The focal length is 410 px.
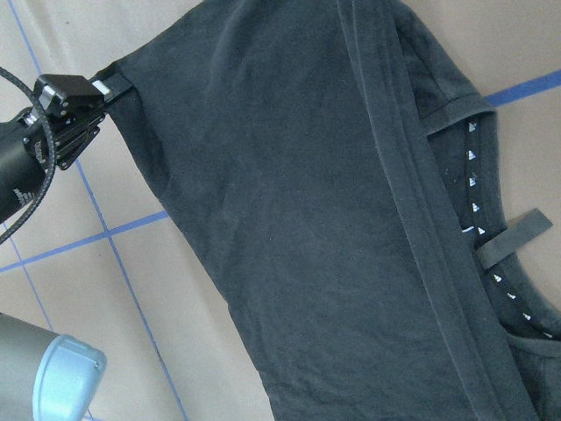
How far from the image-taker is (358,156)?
35.7 cm

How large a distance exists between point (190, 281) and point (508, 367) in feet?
1.27

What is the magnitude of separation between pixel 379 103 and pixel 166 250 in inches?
14.63

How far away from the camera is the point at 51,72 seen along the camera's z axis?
23.70 inches

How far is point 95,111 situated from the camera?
0.37m

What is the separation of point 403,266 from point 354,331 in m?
0.10

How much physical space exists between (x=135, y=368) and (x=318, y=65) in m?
0.63

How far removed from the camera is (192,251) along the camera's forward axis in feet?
1.76

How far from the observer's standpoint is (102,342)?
77.6 centimetres

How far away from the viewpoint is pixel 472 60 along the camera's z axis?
0.933ft

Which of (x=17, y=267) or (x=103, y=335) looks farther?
(x=17, y=267)

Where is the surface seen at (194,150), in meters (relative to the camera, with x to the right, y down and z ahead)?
(-0.101, -0.068, 0.470)

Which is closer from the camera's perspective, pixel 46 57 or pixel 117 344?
pixel 46 57

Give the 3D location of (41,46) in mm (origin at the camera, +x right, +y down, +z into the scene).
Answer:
(-354, -240, 596)

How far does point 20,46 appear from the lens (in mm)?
628

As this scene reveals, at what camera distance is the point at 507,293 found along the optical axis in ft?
1.03

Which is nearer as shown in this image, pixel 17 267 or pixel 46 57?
pixel 46 57

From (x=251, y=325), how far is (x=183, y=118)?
10.25 inches

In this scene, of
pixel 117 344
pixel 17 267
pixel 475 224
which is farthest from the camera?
pixel 17 267

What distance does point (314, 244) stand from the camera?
1.350 ft

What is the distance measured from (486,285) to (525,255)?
39 mm

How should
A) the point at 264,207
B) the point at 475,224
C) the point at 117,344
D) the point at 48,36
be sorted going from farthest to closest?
the point at 117,344 > the point at 48,36 > the point at 264,207 > the point at 475,224

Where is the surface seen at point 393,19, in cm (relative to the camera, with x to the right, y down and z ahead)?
(8.4, -14.2, 30.4)
